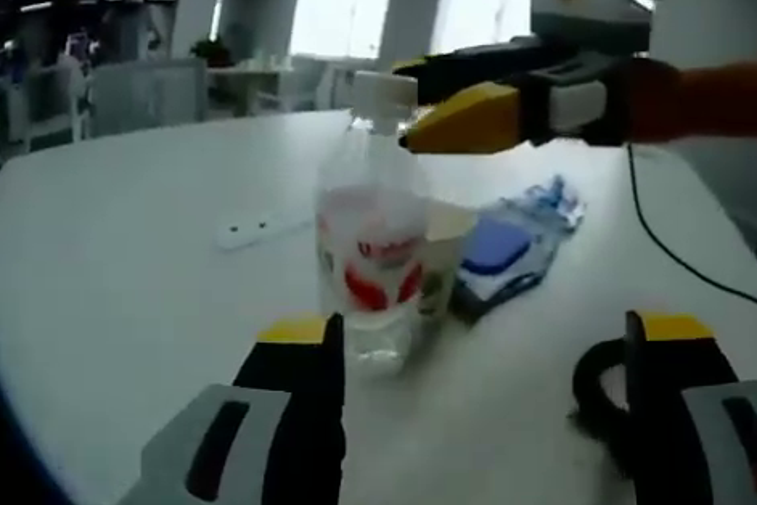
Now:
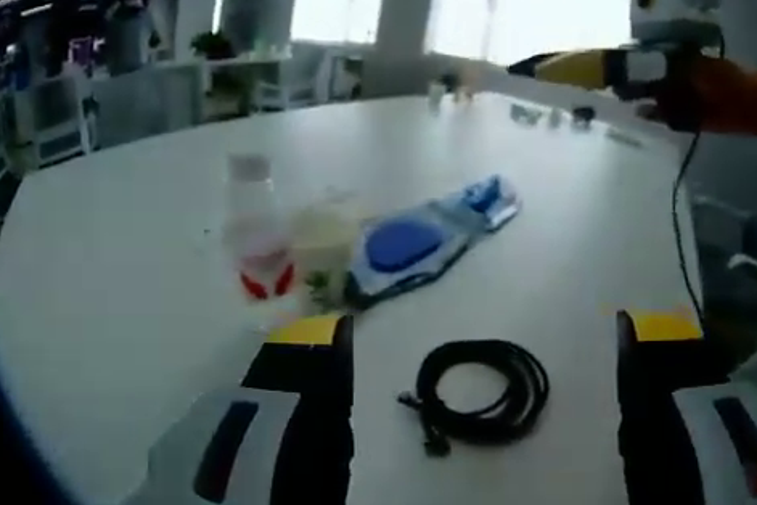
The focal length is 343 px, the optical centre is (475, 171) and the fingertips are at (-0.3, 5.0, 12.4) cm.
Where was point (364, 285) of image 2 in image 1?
[474, 289]
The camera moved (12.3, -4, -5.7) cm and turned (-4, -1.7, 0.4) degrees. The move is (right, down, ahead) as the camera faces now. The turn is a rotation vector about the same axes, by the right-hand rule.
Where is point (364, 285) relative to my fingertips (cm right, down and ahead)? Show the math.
Match in image 1: (474, 289)
Lens distortion: too large to triangulate
Depth ≈ 33.2 cm
Right of the camera ≈ -11.7 cm
Down from the camera ≈ 11.9 cm
Offset = (right, down, depth) − fingertips = (-11.7, 11.9, 33.2) − (-0.3, 5.0, 12.4) = (-11.4, 6.9, 20.8) cm
Between the fingers? no
